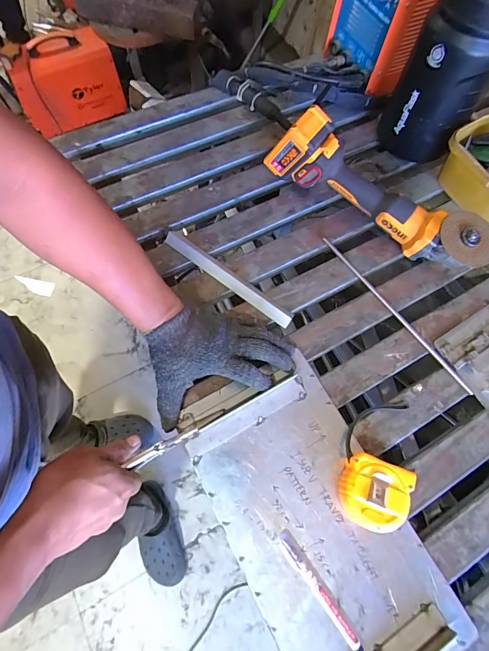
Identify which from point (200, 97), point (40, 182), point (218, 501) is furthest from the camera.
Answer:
point (200, 97)

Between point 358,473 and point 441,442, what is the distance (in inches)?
5.45

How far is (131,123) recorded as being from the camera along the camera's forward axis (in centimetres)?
65.1

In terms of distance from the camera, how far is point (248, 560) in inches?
17.15

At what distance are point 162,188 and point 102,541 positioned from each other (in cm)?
64.6

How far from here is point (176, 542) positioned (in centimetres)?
115.5

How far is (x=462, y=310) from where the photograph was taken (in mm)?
548

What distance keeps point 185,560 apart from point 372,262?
1088 millimetres

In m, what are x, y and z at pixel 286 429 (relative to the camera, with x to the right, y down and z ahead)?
(0.056, 0.136, 0.483)

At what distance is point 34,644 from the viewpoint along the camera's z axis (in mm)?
1082

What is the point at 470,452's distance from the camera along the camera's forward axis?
1.576 ft

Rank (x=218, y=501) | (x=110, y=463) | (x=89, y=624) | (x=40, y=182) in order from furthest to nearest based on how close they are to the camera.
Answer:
(x=89, y=624), (x=218, y=501), (x=110, y=463), (x=40, y=182)

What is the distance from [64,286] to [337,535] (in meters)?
1.36

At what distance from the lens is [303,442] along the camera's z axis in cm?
47.9

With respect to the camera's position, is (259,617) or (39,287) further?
(39,287)

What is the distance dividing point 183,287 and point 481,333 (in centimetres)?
45.0

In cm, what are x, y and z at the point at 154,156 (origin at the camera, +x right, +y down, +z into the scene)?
(-16.4, -31.0, 63.0)

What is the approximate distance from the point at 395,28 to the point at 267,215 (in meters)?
0.37

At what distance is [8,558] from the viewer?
0.31m

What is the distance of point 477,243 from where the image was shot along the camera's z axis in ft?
1.61

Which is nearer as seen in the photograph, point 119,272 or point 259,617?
point 119,272

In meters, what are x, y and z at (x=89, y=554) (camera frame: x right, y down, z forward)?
(-0.268, 0.394, 0.646)
